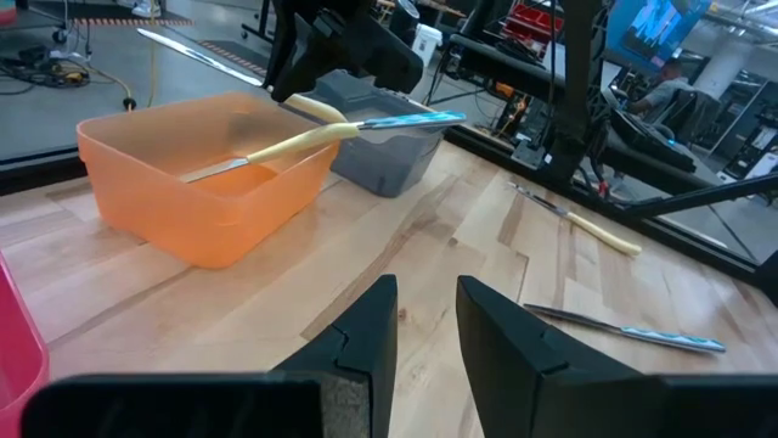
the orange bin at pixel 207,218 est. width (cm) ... 19
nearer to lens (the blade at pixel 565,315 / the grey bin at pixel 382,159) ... blade
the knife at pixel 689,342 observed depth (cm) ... 40
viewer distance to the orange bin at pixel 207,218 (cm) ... 25
